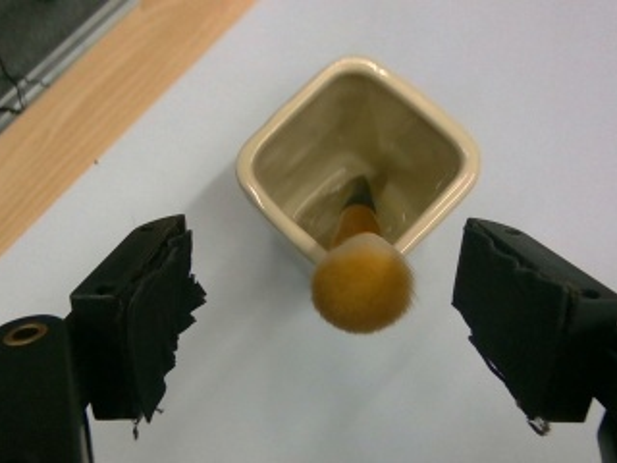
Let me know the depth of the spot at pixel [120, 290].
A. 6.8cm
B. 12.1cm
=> A. 6.8cm
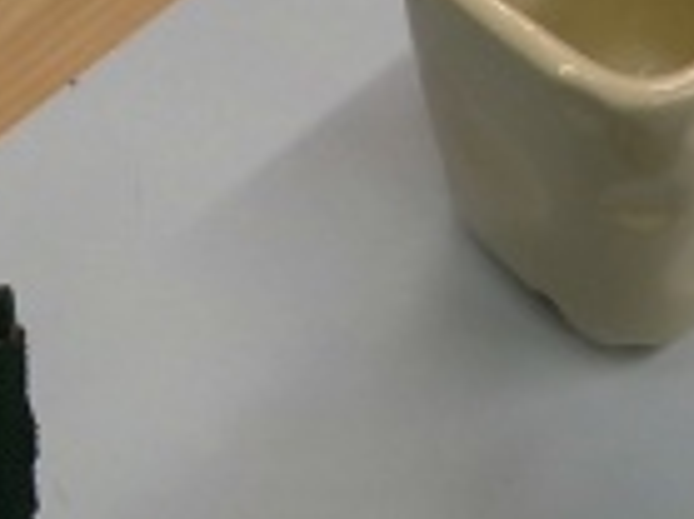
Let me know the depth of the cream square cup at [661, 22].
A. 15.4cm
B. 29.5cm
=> B. 29.5cm
